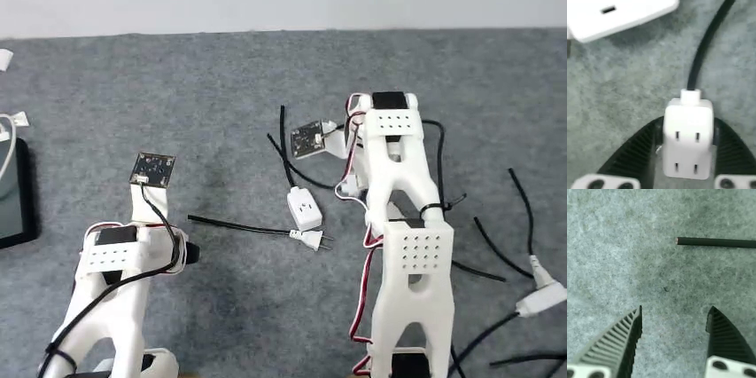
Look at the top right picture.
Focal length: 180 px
(1) Set the gripper width for the white plastic socket block located at column 688, row 137: how wide is it? In cm, please. Answer in JSON.
Solution: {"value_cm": 3.0}
(2) Which lies at a shorter distance from the camera: the flat white plastic housing located at column 617, row 15 or the white plastic socket block located at column 688, row 137? Answer in JSON.
Solution: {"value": "flat white plastic housing"}
